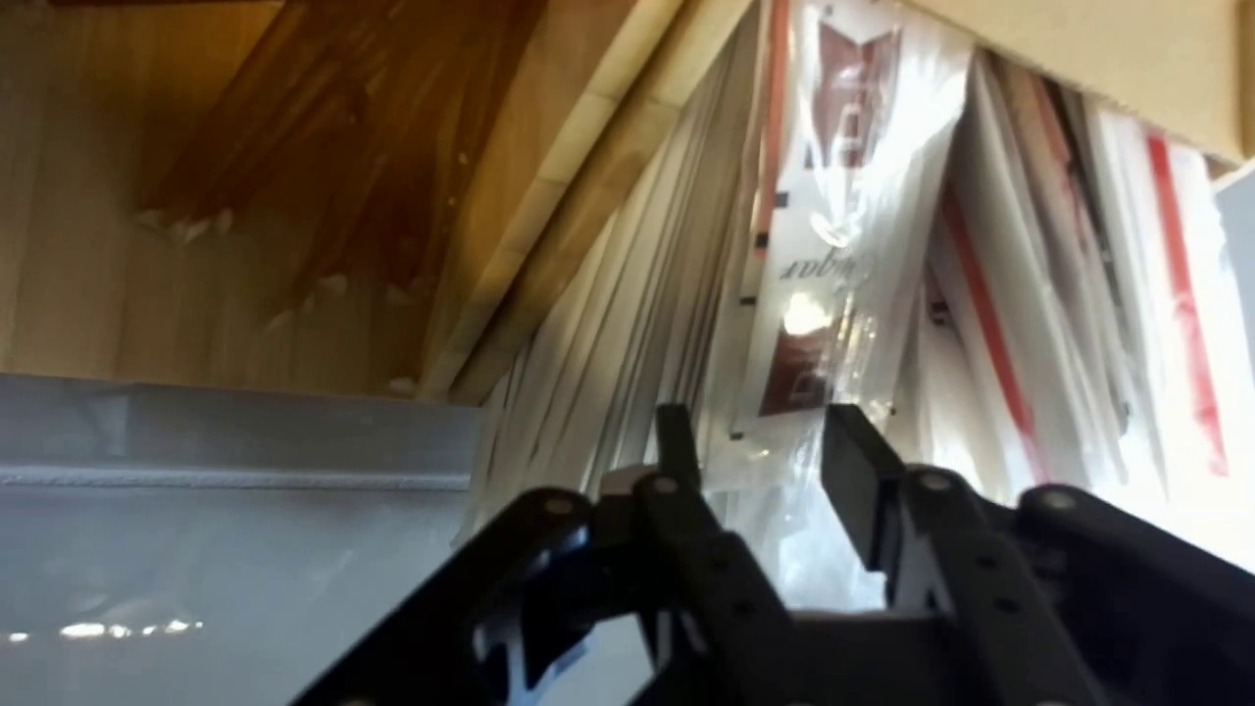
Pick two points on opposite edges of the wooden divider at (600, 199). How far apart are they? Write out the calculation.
Real size ≈ 1.2 cm
Edge pixels: (571, 182), (617, 209)
Size in the image = √((617 - 571)² + (209 - 182)²) = 53 px
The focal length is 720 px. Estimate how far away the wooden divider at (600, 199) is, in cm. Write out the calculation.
Distance = focal length · real size / size in the image = 720 · 1.2 / 53 = 16.3 cm
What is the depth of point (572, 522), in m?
0.113
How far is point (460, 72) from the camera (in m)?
0.170
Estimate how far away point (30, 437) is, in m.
0.209
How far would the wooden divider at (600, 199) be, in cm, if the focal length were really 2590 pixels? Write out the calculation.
Distance = focal length · real size / size in the image = 2590 · 1.2 / 53 = 58.6 cm
